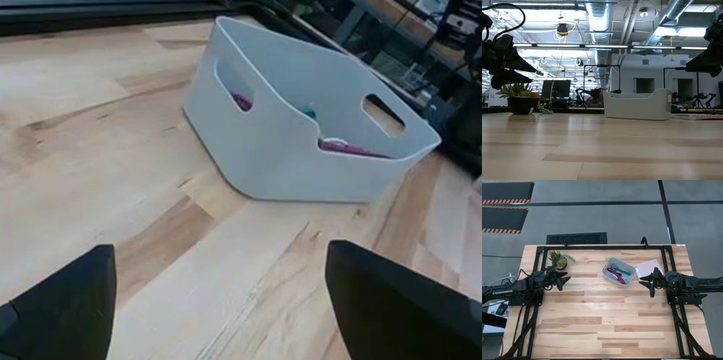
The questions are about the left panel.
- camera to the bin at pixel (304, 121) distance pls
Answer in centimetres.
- 30.4 centimetres
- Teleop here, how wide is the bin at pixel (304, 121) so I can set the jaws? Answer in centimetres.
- 20.0 centimetres
